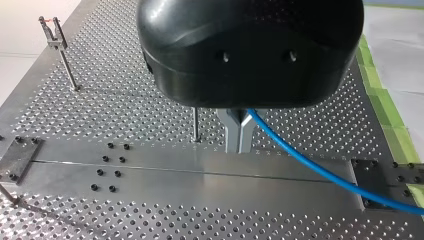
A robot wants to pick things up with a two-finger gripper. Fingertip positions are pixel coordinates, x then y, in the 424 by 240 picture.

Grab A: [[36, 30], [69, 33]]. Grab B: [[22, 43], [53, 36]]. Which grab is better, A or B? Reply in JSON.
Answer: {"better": "A", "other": "misses"}

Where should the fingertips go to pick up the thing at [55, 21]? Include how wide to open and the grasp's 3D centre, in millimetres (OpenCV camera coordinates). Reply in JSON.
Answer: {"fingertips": [[38, 35], [67, 28]], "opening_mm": 53, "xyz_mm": [-302, -178, 572]}

